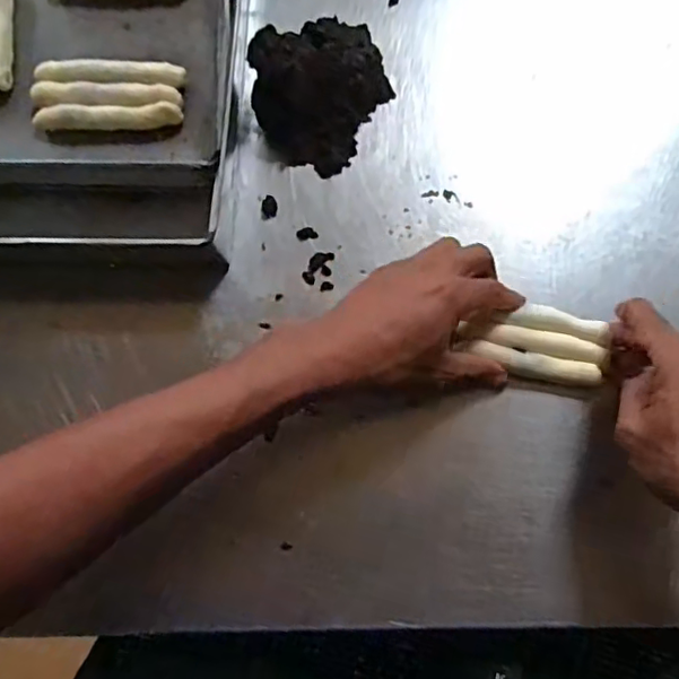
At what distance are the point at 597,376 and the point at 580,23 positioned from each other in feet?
0.994

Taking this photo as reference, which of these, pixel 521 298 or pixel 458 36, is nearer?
pixel 521 298

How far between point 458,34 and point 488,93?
59 mm

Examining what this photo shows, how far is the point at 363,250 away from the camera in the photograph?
0.483 metres

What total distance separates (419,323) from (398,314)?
14mm

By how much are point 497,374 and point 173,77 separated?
0.321 metres

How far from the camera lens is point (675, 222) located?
18.75 inches

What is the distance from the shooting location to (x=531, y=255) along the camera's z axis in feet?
1.549

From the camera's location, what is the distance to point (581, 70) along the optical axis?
1.655 ft

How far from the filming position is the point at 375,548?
443 millimetres

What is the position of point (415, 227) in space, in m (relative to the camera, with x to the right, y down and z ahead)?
(0.059, -0.085, 0.486)

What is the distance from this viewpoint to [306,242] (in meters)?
0.488

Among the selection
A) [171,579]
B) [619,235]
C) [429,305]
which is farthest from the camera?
[619,235]

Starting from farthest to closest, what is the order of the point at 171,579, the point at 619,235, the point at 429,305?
1. the point at 619,235
2. the point at 171,579
3. the point at 429,305

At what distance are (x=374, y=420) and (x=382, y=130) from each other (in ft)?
0.745

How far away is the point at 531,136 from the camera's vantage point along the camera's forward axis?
497 mm

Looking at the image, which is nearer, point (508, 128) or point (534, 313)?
point (534, 313)

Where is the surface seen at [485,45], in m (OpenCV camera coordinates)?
(0.120, -0.240, 0.516)

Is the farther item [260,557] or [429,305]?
[260,557]

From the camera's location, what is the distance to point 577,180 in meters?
0.486

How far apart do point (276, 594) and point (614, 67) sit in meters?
0.478

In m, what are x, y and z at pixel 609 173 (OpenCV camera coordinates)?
(0.212, -0.130, 0.486)

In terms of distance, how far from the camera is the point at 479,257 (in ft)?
1.389
